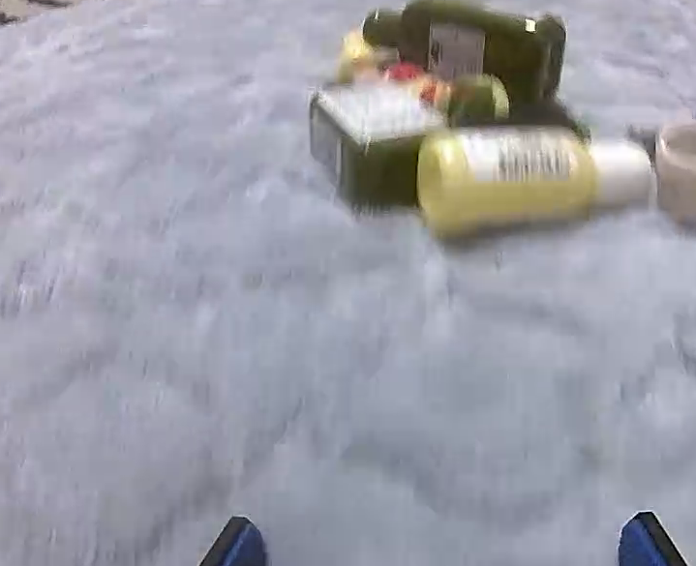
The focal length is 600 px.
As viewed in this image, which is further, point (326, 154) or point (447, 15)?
point (447, 15)

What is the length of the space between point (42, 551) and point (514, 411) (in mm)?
115

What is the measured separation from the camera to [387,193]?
19.7 cm

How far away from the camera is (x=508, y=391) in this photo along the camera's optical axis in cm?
13.7

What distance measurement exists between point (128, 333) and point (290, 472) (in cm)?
6.7

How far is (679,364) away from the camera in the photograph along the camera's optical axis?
0.137 meters

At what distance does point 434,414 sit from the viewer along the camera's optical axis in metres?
0.134

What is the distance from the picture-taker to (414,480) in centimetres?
12.2

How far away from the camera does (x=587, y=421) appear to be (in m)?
0.128

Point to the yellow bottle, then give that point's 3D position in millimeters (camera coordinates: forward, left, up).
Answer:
(506, 179), at (171, -46, 31)

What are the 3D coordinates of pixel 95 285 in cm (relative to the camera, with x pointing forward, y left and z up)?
(17.8, 8.1, 0.1)

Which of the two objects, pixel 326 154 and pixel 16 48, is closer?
pixel 326 154

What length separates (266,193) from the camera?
0.708 feet

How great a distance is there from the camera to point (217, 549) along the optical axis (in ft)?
0.325

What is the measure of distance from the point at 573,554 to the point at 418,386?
54 mm

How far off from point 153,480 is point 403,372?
0.214ft

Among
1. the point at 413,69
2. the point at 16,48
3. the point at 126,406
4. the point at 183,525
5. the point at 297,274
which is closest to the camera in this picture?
the point at 183,525

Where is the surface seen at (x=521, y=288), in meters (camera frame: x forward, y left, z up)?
(0.164, -0.049, -0.001)
